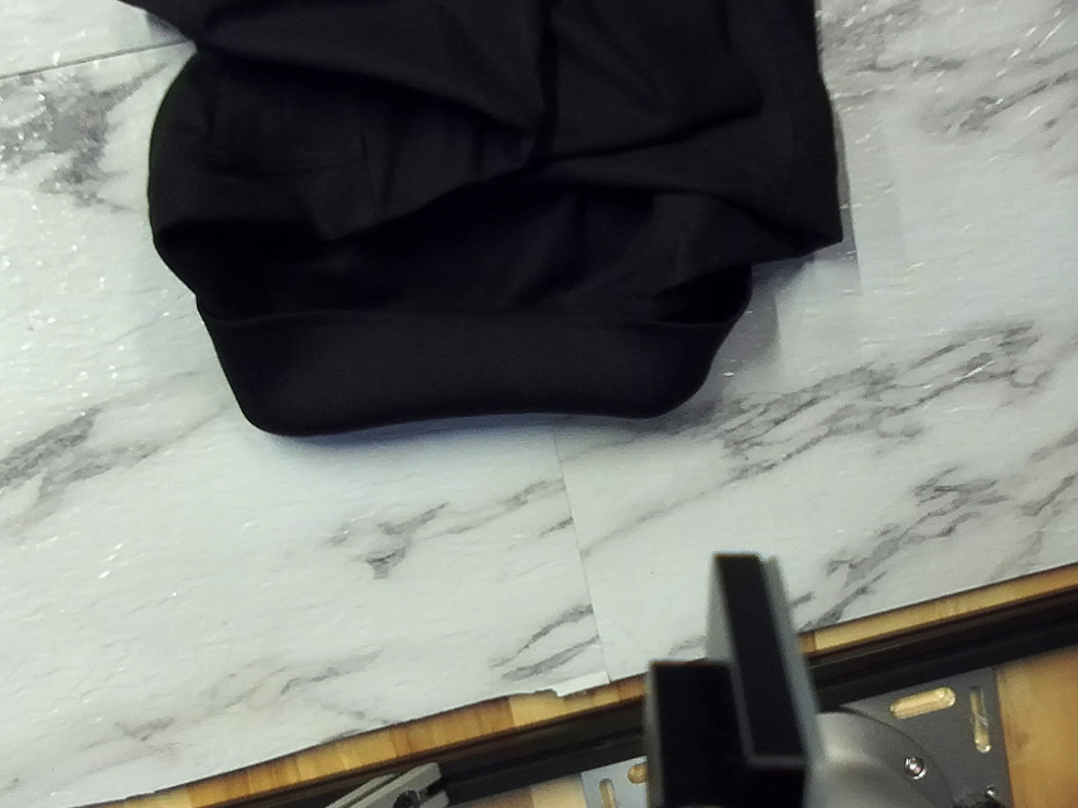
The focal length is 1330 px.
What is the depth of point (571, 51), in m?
0.480
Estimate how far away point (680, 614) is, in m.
0.554
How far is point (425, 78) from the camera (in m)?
0.468
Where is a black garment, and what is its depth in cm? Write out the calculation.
Pixel: (493, 126)
Edges: (151, 171), (831, 133)
Apparent span = sqrt((831 - 151)^2 + (171 - 133)^2) = 681 px
Physical span: about 25.1 cm
Distance = focal length * physical span / apparent span = 1330 * 25.1 / 681 = 49.0 cm
